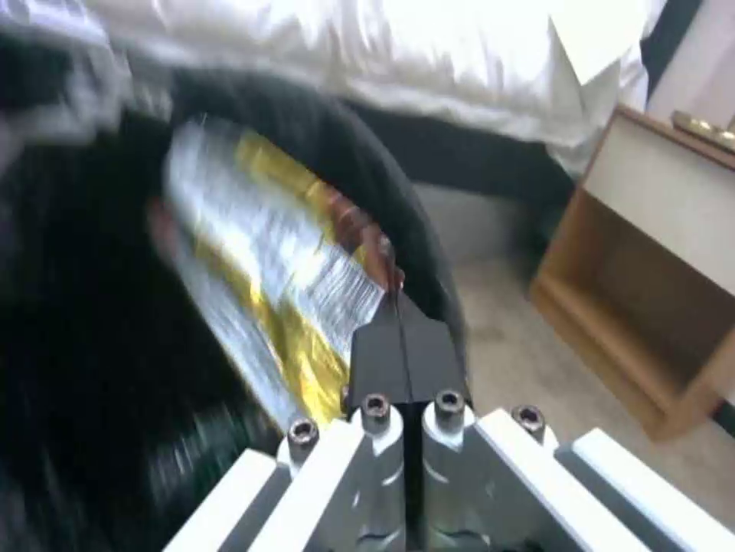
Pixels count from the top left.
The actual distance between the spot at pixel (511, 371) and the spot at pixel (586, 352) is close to 10.8 inches.
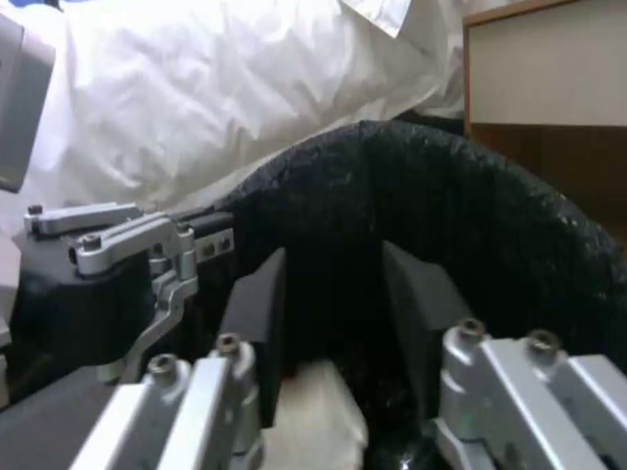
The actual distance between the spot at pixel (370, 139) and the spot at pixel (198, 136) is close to 13.0 inches.
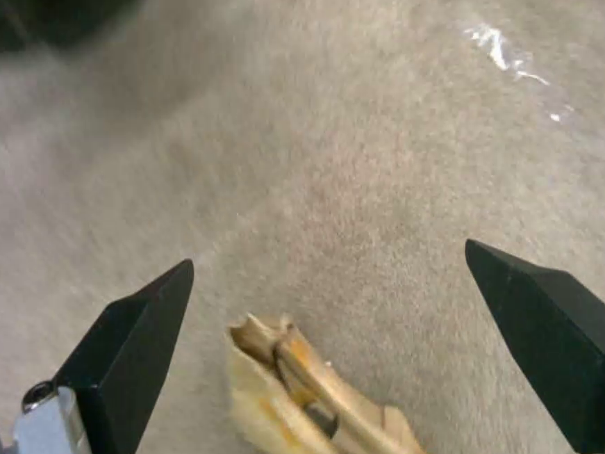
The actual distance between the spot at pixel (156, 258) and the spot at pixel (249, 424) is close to 5.7 inches.
